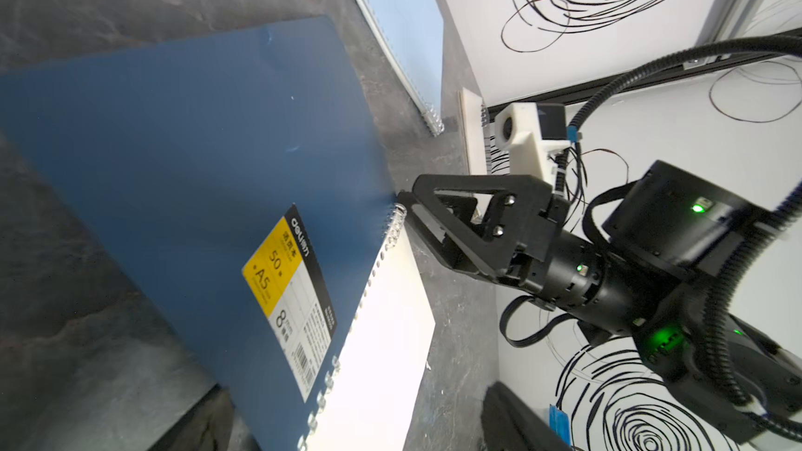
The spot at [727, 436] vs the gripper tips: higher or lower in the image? lower
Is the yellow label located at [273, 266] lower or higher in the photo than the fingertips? higher
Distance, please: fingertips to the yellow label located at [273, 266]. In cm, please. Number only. 8
